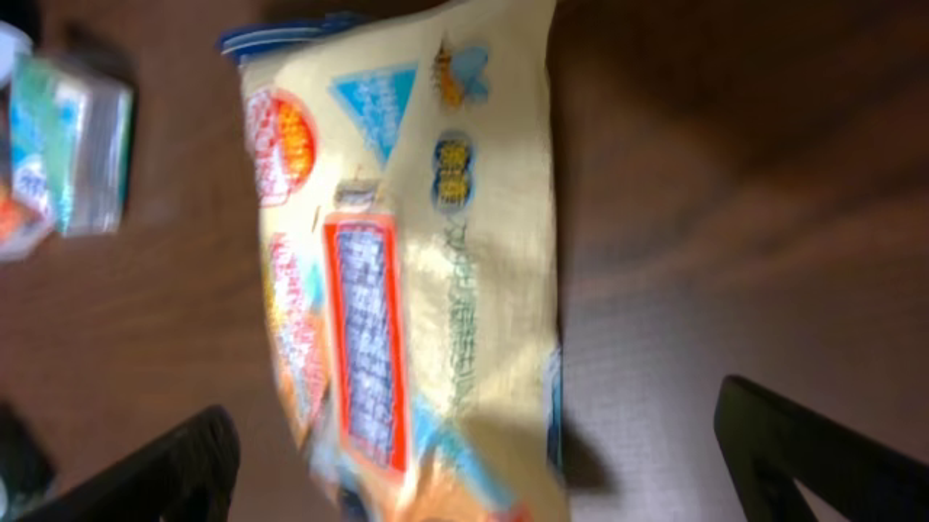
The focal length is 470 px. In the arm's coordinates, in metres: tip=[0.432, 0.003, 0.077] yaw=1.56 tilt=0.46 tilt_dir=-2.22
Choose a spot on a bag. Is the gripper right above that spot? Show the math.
Bag: at (408, 276)
Going straight down, the gripper lands at: (542, 324)
Gap right in the image ≈ -0.035 m
Gap up in the image ≈ 0.021 m
Image right, in the arm's axes = (cos(yaw), sin(yaw)) = (cos(1.56), sin(1.56)) = (0.011, 1.000)
Image up, in the arm's axes = (-sin(yaw), cos(yaw)) = (-1.000, 0.011)
Move = gap right · image right + gap up · image up = -0.035 · (0.011, 1.000) + 0.021 · (-1.000, 0.011) = (-0.021, -0.035) m
Target = tip + move = (0.432, 0.003) + (-0.021, -0.035) = (0.411, -0.032) m
Distance to move = √((-0.021)² + (-0.035)²) = 0.041 m
Lined up (within 0.02 m)? 0.041 ≥ 0.02, so no
